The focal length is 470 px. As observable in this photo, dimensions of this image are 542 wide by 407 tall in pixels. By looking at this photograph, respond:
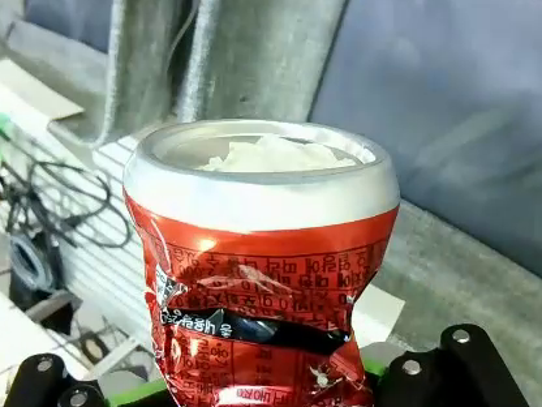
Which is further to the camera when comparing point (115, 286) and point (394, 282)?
point (115, 286)

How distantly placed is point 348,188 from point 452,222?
23.6 centimetres

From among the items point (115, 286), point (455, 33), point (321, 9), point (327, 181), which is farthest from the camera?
point (115, 286)

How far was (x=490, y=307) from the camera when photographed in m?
0.287

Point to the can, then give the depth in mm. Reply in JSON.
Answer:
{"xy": [261, 300], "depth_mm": 90}

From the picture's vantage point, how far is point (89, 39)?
1.302 feet

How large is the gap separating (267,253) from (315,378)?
2.8cm

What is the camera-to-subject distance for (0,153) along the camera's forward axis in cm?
75.2

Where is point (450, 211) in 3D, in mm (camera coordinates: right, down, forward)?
(118, 5, 298)

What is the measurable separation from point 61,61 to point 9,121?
38.8 centimetres

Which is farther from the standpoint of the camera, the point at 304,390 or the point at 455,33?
the point at 455,33

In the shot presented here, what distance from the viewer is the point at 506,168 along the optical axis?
0.267m

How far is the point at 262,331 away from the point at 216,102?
0.668 ft

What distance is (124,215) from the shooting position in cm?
70.2

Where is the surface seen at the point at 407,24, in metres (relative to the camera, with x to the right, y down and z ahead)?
(0.083, -0.107, 0.265)

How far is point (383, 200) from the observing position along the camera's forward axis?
0.311 ft

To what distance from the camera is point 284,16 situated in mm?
279

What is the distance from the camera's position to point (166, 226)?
0.297ft
